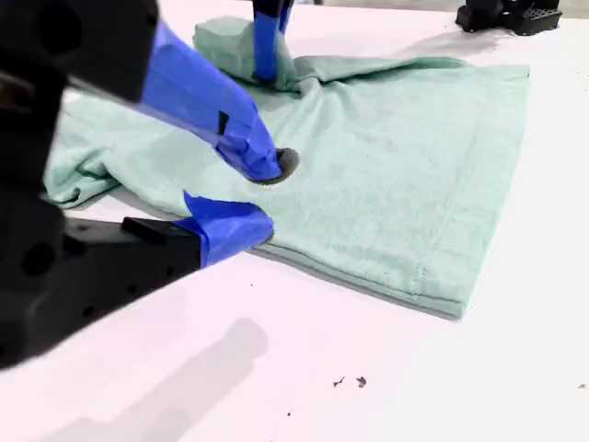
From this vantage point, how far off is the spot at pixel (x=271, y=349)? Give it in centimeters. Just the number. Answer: 13
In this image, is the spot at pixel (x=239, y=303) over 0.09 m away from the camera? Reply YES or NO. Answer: YES.
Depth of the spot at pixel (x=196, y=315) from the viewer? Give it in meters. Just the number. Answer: 0.15
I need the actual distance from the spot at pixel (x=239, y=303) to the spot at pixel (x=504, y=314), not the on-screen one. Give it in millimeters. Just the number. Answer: 96
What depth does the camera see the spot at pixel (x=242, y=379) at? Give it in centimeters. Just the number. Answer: 13
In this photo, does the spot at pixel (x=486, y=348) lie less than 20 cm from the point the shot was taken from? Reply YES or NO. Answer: YES.
